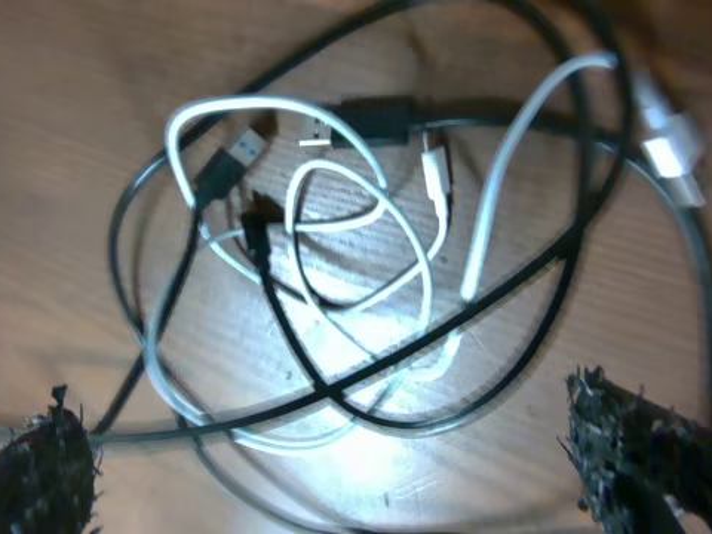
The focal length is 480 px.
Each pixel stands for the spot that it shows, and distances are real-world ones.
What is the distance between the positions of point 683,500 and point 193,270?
0.20 metres

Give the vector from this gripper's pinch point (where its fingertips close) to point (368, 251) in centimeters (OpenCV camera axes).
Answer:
(1.4, -4.1, 10.3)

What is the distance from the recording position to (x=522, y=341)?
0.20m

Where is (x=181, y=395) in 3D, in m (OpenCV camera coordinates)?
(-0.095, 0.070, 0.254)

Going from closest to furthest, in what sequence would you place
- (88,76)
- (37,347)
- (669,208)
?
1. (669,208)
2. (88,76)
3. (37,347)

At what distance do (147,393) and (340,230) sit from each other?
153mm

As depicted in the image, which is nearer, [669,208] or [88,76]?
[669,208]

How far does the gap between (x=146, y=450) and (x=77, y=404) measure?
0.05 m

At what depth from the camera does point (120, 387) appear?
264 mm

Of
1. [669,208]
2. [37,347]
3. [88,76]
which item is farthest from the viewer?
[37,347]

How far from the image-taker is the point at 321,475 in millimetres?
248

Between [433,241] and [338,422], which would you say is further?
[338,422]

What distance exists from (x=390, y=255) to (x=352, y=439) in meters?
0.10

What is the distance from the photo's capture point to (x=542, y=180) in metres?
0.17

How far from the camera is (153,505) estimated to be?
29.3cm

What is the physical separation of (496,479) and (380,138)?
158 millimetres

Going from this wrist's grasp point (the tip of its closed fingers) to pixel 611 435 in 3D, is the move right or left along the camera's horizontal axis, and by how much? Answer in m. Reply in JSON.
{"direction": "right", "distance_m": 0.050}

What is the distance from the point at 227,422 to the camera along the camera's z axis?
0.25 m

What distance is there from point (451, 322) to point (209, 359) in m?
0.12

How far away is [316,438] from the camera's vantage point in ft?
0.79

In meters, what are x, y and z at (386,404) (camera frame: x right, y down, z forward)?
(0.013, 0.063, 0.222)

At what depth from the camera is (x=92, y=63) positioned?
19.8cm

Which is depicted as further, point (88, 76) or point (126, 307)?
point (126, 307)

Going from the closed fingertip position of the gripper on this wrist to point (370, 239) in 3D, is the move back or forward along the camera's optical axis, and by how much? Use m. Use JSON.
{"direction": "forward", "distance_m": 0.101}

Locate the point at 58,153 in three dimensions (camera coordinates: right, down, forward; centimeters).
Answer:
(-14.3, -5.5, 21.9)

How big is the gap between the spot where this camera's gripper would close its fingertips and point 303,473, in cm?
17.4

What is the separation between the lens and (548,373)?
19.8 centimetres
